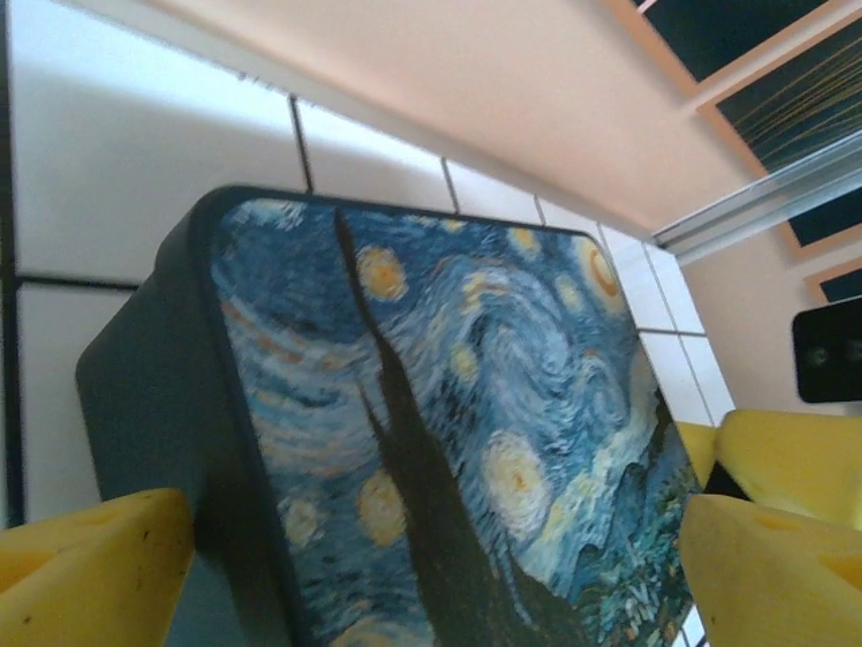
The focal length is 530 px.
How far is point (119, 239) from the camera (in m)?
0.152
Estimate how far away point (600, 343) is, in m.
0.175
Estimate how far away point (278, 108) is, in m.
0.220
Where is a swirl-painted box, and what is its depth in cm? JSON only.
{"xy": [402, 410], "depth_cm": 10.4}
